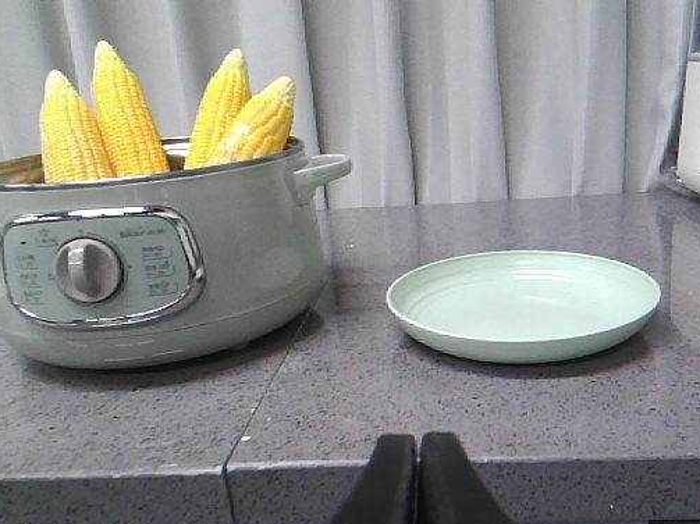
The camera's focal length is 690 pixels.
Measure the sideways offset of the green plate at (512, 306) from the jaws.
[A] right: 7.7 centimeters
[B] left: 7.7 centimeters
[A] right: 7.7 centimeters
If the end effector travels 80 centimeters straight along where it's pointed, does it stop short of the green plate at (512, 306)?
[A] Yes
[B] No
[B] No
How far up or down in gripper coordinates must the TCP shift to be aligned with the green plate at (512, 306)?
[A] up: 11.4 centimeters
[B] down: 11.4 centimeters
[B] down: 11.4 centimeters
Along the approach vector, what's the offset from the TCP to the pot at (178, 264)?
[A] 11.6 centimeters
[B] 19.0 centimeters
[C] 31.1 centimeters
[C] 31.1 centimeters
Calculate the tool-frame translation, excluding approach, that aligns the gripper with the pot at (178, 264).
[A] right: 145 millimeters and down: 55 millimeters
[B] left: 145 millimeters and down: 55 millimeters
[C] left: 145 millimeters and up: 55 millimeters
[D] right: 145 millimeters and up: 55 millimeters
[B] left: 145 millimeters and down: 55 millimeters
